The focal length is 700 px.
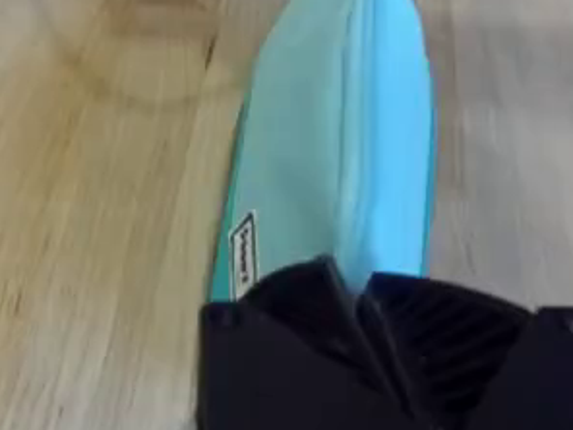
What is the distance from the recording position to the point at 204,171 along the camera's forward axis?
33.4cm

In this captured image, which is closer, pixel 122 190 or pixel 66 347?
pixel 66 347

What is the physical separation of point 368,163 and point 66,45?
0.224 meters

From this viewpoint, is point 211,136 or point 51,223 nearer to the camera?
point 51,223

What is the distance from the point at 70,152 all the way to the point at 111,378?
11.7cm

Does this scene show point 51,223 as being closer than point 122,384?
No

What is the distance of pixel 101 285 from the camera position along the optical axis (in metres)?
0.289

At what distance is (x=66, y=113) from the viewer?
34.1 cm

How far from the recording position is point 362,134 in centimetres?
21.7

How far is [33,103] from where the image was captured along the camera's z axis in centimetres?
34.1

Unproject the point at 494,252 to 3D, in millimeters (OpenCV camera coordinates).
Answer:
(93, 17, 334)

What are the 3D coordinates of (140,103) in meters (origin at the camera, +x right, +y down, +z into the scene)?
(-0.074, -0.057, 0.353)

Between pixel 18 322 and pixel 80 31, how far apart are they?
0.580 ft

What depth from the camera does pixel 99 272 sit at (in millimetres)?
293

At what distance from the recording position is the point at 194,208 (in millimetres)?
321

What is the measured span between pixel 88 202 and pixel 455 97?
0.203 metres

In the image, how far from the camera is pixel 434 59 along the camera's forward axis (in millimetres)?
407
